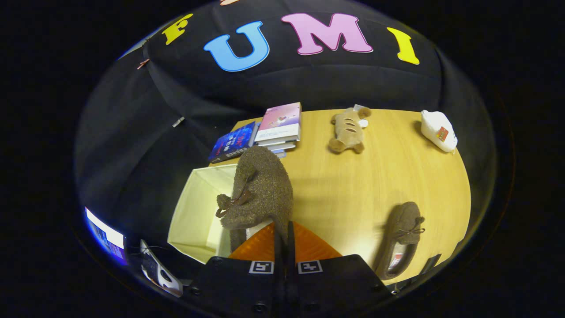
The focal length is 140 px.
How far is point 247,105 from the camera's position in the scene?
794 millimetres

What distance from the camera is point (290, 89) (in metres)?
0.648

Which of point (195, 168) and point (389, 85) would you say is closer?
point (389, 85)

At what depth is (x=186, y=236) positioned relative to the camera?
0.299m

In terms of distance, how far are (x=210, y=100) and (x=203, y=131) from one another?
0.296m

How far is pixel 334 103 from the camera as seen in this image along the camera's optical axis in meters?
0.671

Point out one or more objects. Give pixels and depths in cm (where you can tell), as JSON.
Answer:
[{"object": "tan plush toy", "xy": [348, 130], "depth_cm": 44.0}, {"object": "blue book", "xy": [234, 142], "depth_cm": 59.1}, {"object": "wooden table", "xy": [353, 185], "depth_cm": 37.8}, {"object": "open cream storage box", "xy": [194, 212], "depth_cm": 35.6}, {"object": "white pouch", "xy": [438, 130]}, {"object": "brown fuzzy shoe", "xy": [260, 190]}]

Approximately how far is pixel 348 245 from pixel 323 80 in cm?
74.1

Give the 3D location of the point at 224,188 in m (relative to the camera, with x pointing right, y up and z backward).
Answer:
(-0.209, -0.091, -0.447)

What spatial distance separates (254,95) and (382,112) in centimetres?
68.1

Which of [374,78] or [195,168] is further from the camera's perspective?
[195,168]

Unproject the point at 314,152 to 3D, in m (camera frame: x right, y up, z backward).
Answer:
(0.098, 0.051, -0.509)

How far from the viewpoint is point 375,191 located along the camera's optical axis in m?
0.341

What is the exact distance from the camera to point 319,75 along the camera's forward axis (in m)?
0.543

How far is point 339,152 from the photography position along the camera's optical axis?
471 mm

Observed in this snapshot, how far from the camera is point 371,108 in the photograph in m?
0.621

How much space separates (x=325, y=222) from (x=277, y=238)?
0.912ft

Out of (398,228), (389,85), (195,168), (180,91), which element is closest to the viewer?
(398,228)
